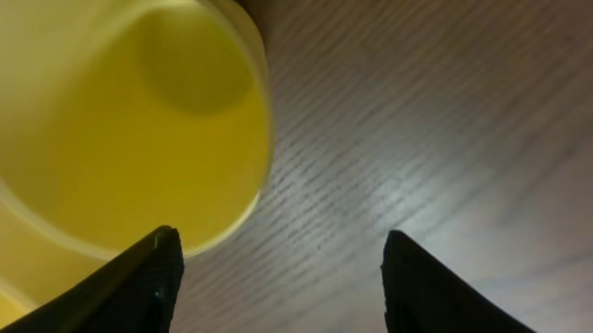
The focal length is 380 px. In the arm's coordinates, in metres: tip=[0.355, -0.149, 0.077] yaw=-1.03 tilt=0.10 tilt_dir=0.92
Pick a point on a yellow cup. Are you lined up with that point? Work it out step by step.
Yellow cup: pixel (111, 104)
Spot straight below the gripper: (285, 136)
Offset right in the picture ~ -0.064 m
Offset up in the picture ~ 0.025 m
Picture right, in the arm's axes = (cos(yaw), sin(yaw)) = (cos(-1.03), sin(-1.03)) = (0.515, -0.857)
Picture up, in the arm's axes = (-sin(yaw), cos(yaw)) = (0.857, 0.515)
Move = offset right * picture right + offset up * picture up = -0.064 * (0.515, -0.857) + 0.025 * (0.857, 0.515) = (-0.012, 0.068) m
Target = tip + move = (0.355, -0.149) + (-0.012, 0.068) = (0.343, -0.081) m
Length of the move = sqrt((-0.012)**2 + 0.068**2) = 0.069 m
Lined up (within 0.02 m)? 0.069 >= 0.02, so no
